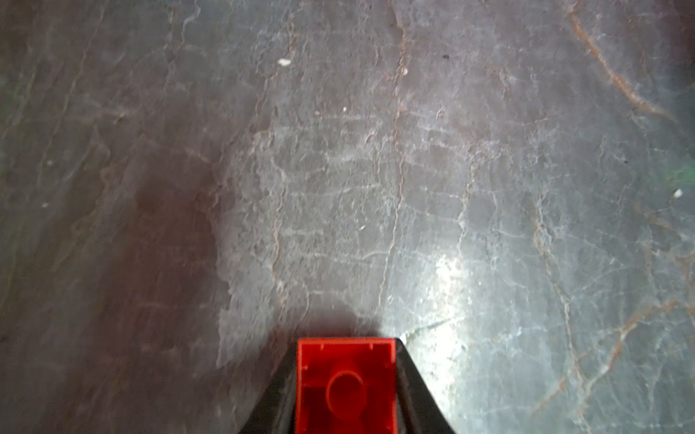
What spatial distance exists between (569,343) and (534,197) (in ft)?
0.211

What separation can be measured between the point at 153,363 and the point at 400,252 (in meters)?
0.108

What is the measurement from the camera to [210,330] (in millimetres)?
99

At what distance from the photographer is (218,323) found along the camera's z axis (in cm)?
9.9

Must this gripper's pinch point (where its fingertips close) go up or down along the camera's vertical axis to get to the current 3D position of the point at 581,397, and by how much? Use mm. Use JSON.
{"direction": "down", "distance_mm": 23}

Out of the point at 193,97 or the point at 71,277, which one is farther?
the point at 193,97

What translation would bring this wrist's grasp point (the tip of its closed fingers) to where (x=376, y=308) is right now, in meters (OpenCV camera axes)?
(0.014, -0.013, 0.012)

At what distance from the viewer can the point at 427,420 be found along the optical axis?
60 millimetres

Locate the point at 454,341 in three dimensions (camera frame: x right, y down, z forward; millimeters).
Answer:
(47, 51, 106)

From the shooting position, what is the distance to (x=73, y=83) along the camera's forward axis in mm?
116

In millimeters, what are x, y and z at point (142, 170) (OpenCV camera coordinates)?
(-91, -19, 110)

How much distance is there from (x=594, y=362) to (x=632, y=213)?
0.249ft

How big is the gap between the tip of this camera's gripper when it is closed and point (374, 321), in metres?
0.019

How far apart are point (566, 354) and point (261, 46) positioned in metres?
0.203

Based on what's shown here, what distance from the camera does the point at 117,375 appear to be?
0.093 m

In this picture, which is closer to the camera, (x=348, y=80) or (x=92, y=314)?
(x=92, y=314)

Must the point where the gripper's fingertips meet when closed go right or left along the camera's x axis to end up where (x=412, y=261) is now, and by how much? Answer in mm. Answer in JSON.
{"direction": "right", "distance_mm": 32}

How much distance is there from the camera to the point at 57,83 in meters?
0.115

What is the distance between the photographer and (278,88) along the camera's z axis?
0.411 ft

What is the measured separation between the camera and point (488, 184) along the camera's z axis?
12.4cm

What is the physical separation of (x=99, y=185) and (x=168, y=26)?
0.084 m

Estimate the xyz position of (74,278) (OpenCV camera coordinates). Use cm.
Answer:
(-10.9, 2.4, 9.8)

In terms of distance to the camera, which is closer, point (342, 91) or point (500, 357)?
point (500, 357)

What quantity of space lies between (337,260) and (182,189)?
76 millimetres

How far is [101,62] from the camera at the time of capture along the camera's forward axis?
12.0 centimetres
